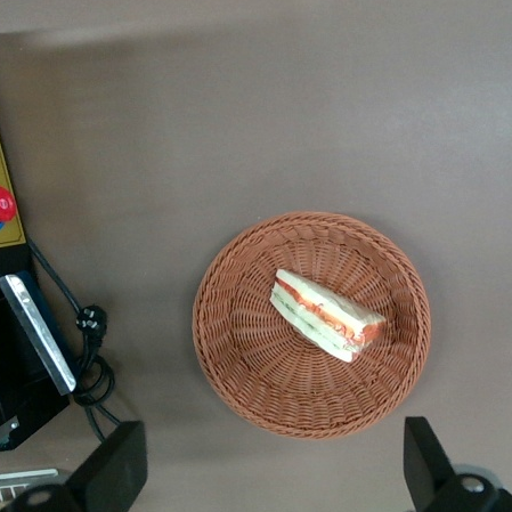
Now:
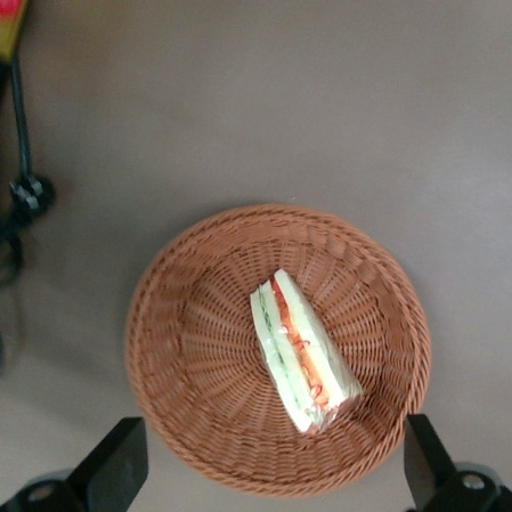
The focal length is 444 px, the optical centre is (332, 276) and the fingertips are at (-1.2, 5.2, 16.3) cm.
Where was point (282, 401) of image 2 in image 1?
[334, 356]
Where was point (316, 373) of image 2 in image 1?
[337, 320]
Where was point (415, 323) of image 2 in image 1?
[388, 249]
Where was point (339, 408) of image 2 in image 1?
[365, 334]
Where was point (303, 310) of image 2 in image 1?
[308, 286]
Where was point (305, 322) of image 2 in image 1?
[312, 293]
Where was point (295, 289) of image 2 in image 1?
[295, 276]
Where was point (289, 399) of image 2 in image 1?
[330, 347]
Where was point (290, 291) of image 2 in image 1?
[292, 279]
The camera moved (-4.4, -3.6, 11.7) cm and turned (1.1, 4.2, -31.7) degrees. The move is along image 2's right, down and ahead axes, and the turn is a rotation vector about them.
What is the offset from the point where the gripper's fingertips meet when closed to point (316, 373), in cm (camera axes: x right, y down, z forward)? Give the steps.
Match in image 1: (337, 320)
Lens distortion: small
Without the rotation = (337, 320) rotated by (-1.1, -4.2, 31.7) degrees = (280, 316)
Shift in y = 316 - 373 = -57 px
Pixels from centre = 316 - 276 = 40 px
Depth = (focal length * move down - pixels from centre * move ahead) / shift = (444 * (-3.6) - 40 * 11.7) / (-57) = (-1598.4 - 468) / (-57) = -2066.4 / (-57) = 36.3 cm
Right of the camera = (x - centre x) * depth / focal length = (316 - 332) * 36.3 / 444 = -1.3 cm
Down from the camera = (y - centre y) * depth / focal length = (373 - 276) * 36.3 / 444 = 7.9 cm
Offset = (right, down, depth) - fingertips = (-1.3, 7.9, 36.3) - (-1.2, 5.2, 16.3) = (-0.1, 2.7, 20.0) cm
Between the fingers? no
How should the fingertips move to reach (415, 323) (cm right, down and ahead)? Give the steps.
Match in image 1: (388, 249)
Lens distortion: small
Without the rotation = (388, 249) rotated by (-1.1, -4.2, 31.7) degrees = (360, 282)
Shift in x = 360 - 415 = -55 px
Pixels from centre = 360 - 332 = 28 px
Depth = (focal length * move right - pixels from centre * move ahead) / shift = (444 * (-4.4) - 28 * 11.7) / (-55) = (-1953.6 - 327.6) / (-55) = -2281.2 / (-55) = 41.5 cm
Right of the camera = (x - centre x) * depth / focal length = (415 - 332) * 41.5 / 444 = 7.8 cm
Down from the camera = (y - centre y) * depth / focal length = (323 - 276) * 41.5 / 444 = 4.4 cm
Offset = (right, down, depth) - fingertips = (7.8, 4.4, 41.5) - (-1.2, 5.2, 16.3) = (9.0, -0.8, 25.2) cm
Between the fingers? no
